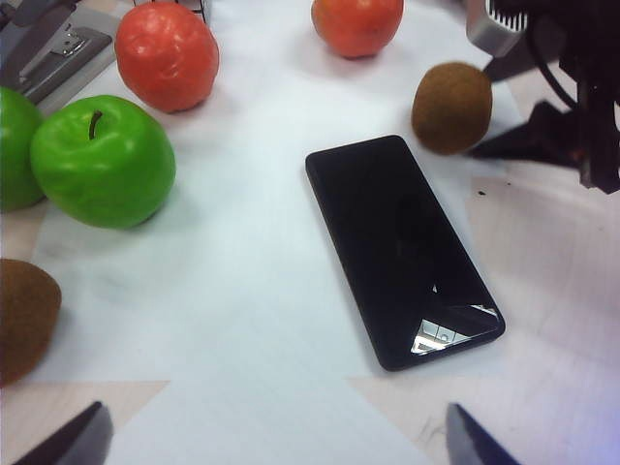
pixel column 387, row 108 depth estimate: 14.6 in
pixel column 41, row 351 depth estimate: 9.5 in
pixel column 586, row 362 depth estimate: 10.5 in
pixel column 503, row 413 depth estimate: 9.8 in
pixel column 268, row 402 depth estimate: 9.8 in
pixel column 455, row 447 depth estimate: 3.5 in
